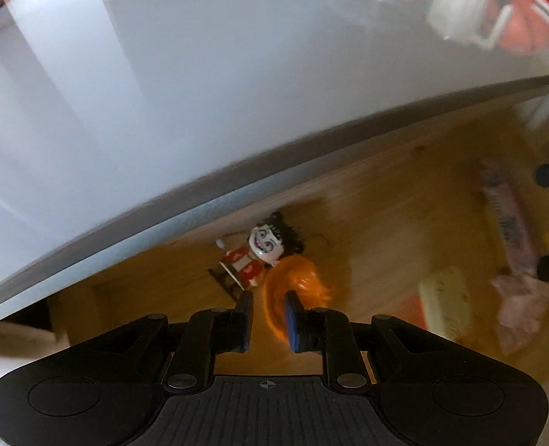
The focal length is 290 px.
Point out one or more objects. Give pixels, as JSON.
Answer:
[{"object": "long pink packet", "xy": [504, 216]}]

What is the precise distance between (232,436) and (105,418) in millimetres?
27

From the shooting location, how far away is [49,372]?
0.152 ft

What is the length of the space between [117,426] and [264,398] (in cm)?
3.2

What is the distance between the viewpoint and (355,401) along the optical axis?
5.1 centimetres

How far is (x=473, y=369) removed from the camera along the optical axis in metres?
0.055

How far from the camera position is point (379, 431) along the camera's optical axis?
4.2 centimetres

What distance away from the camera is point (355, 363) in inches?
2.61

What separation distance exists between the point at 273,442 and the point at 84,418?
0.127 ft

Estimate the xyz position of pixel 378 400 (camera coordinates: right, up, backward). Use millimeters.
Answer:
(23, -38, -51)

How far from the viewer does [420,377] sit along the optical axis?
0.181 ft

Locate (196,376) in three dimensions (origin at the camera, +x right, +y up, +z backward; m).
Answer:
(-0.018, -0.036, -0.058)

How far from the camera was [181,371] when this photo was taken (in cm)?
5.9

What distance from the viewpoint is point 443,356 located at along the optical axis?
6.1 centimetres
